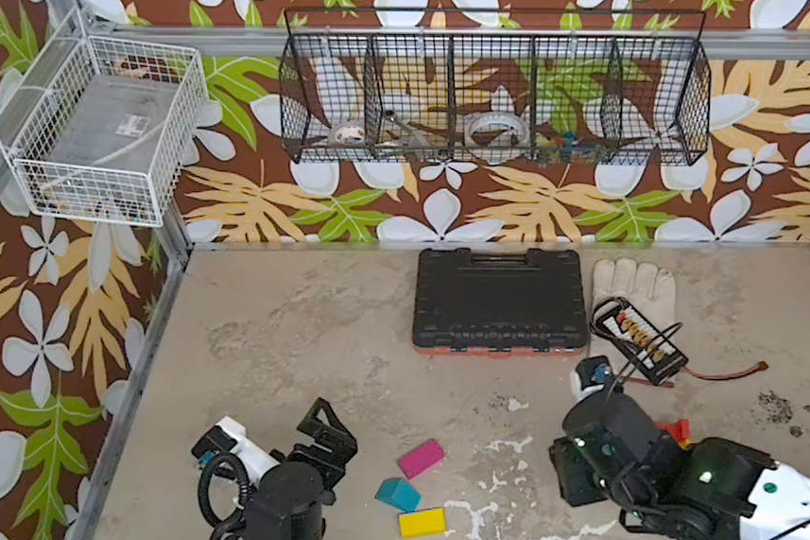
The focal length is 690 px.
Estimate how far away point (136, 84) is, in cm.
95.3
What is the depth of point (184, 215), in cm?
121.4
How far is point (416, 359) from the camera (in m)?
1.068
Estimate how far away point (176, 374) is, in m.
1.078
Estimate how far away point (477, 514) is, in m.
0.921
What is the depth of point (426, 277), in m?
1.133
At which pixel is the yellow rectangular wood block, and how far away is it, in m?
(411, 524), 0.907 m
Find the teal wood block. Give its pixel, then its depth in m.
(398, 493), 0.914 m
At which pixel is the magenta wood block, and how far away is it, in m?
(429, 455), 0.970 m
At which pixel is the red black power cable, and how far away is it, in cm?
(762, 364), 107.0 cm
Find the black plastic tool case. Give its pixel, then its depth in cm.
(531, 303), 109.8 cm
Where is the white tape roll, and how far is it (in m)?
(492, 129), 1.006 m
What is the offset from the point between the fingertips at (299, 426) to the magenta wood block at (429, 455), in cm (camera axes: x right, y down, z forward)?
14.6, 6.4, 14.3
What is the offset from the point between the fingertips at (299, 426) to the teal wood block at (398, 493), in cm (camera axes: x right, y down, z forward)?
10.9, 10.3, 8.8
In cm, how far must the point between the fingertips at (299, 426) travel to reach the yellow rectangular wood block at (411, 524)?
20.6
